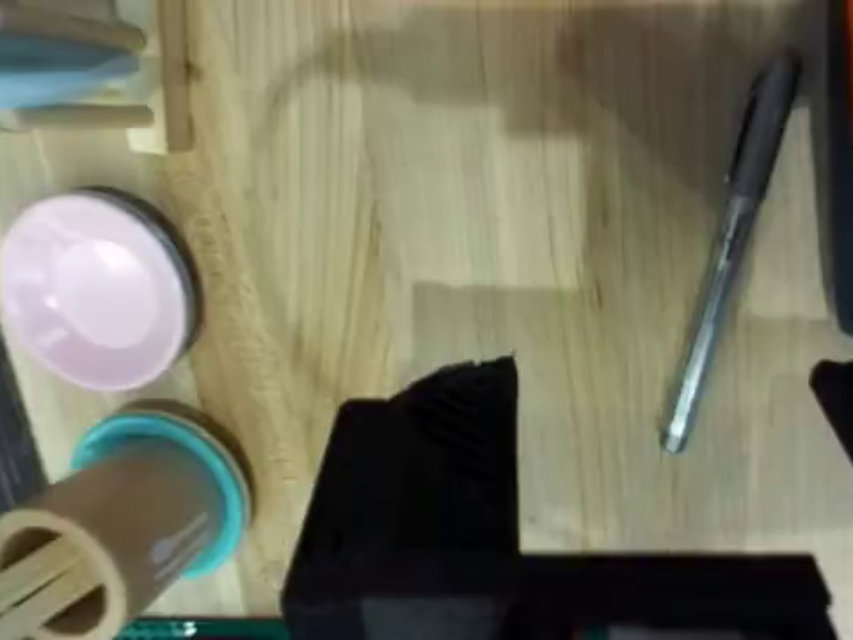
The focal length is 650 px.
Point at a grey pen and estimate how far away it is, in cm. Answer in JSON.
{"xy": [727, 258], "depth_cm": 22.6}
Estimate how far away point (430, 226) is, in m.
0.243
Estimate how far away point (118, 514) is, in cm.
23.2
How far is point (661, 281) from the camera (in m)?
0.237
